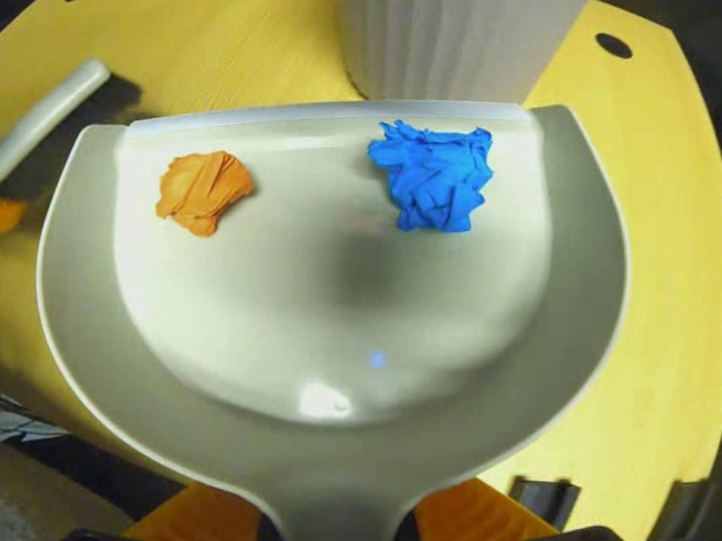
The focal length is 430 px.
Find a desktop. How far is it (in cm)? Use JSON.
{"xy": [669, 303], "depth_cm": 27.5}
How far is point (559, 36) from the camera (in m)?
0.202
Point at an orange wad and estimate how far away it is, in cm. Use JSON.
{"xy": [202, 189], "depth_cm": 16.4}
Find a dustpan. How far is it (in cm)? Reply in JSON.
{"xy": [334, 397], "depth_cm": 14.9}
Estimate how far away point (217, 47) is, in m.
0.404
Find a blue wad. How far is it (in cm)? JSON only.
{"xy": [433, 174], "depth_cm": 16.1}
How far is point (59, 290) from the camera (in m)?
0.129
